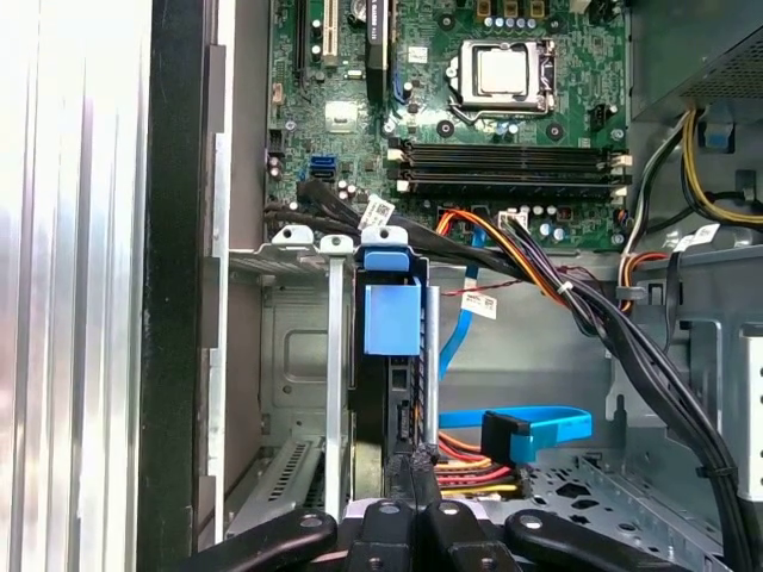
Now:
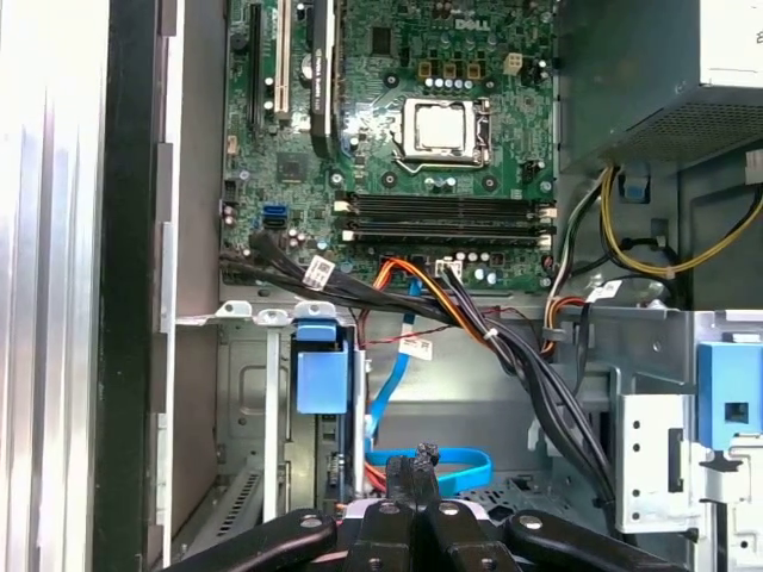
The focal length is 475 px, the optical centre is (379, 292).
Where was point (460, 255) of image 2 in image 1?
[525, 208]
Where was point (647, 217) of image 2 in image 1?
[731, 169]
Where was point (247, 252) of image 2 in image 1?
[294, 205]
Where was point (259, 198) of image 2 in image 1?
[306, 150]
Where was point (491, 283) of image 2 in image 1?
[558, 239]
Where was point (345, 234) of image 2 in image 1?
[399, 184]
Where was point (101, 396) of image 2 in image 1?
[148, 326]
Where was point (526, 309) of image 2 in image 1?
[595, 269]
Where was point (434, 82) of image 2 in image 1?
[494, 22]
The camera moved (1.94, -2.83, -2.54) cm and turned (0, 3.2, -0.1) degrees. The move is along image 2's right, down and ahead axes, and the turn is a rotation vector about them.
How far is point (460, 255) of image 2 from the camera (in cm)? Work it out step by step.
In image 1: (525, 208)
Lens distortion: small
With the camera's turn undone = (525, 208) rotated by (0, -3.2, 0.1) degrees = (497, 210)
Disparity in y = 210 - 255 = -45 px
Pixels from centre = 210 - 292 = -82 px
Depth = (focal length * move down - pixels from centre * move ahead) / disparity = (475 * (-2.83) - (-82) * (-2.54)) / (-45) = (-1344.25 - 208.28) / (-45) = -1552.53 / (-45) = 34.5 cm
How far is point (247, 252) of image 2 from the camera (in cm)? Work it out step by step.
In image 1: (294, 205)
Lens distortion: small
With the camera's turn undone = (294, 205) rotated by (0, -3.2, 0.1) degrees = (266, 204)
Disparity in y = 204 - 252 = -48 px
Pixels from centre = 204 - 292 = -88 px
Depth = (focal length * move down - pixels from centre * move ahead) / disparity = (475 * (-2.83) - (-88) * (-2.54)) / (-48) = (-1344.25 - 223.52) / (-48) = -1567.77 / (-48) = 32.7 cm
